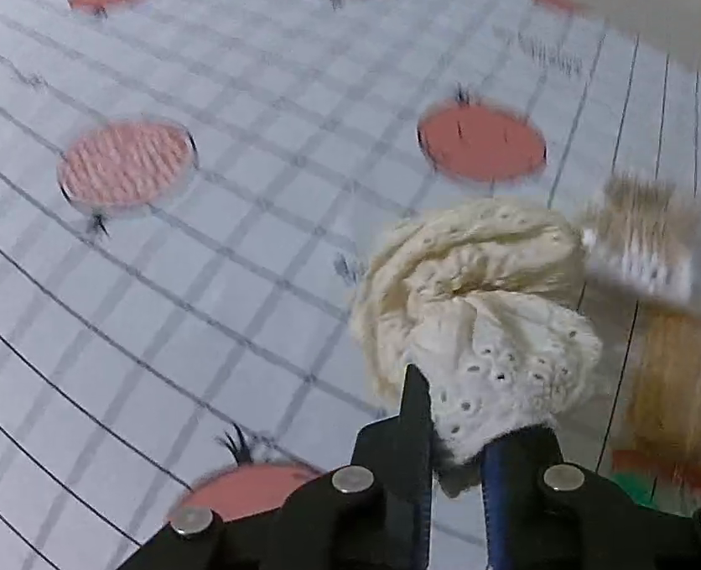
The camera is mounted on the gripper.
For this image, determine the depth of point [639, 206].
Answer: 19.7 cm
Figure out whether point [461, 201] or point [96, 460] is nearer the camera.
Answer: point [96, 460]
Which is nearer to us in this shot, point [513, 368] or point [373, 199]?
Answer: point [513, 368]
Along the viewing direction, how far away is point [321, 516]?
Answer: 7.6 cm
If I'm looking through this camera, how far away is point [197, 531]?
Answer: 7.2 cm
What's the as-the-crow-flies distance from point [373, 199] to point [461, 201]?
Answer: 4.3 cm
